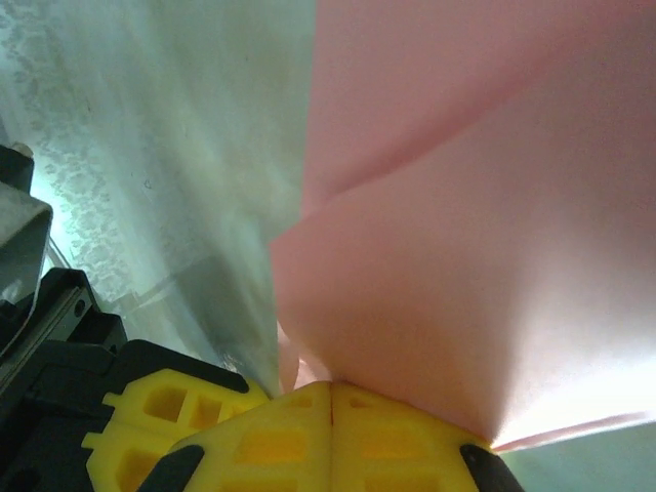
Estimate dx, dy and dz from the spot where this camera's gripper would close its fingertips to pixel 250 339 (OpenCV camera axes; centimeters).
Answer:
(-2.5, -0.7, 3.3)

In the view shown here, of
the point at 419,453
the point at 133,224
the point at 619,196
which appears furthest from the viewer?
the point at 133,224

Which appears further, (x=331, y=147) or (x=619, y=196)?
(x=331, y=147)

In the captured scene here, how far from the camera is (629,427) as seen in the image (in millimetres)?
48

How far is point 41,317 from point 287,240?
9.1 centimetres

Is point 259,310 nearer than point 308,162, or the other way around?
point 308,162

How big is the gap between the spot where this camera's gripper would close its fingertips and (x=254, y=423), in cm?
2.7

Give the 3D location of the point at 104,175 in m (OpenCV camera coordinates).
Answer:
(-0.109, -0.036, 0.195)

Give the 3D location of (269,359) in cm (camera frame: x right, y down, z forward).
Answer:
(-1.8, 3.2, 12.0)

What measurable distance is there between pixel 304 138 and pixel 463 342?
45 mm

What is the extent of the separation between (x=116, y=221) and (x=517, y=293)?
0.21 meters

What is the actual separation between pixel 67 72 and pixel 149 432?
0.17m

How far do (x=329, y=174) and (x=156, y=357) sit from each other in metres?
0.09

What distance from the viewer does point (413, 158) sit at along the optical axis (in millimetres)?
58

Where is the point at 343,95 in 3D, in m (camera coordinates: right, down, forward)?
(0.003, -0.025, 0.064)

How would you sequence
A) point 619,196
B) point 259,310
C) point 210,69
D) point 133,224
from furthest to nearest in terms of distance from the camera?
point 133,224 > point 259,310 > point 210,69 > point 619,196

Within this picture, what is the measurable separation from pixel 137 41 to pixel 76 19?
59 mm

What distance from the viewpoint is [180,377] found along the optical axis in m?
0.12

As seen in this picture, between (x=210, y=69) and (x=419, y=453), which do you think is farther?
(x=210, y=69)

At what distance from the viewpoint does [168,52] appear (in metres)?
0.10

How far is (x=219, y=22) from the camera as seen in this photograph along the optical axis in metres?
0.08

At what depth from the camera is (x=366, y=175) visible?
66 mm

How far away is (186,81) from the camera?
101 mm

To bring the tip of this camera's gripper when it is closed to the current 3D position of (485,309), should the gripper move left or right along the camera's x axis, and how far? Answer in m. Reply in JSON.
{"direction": "right", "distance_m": 0.022}

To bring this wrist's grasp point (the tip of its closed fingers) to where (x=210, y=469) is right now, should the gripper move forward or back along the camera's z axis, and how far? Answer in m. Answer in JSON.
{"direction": "back", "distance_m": 0.036}

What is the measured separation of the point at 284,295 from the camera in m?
0.10

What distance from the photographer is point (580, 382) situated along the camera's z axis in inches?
2.00
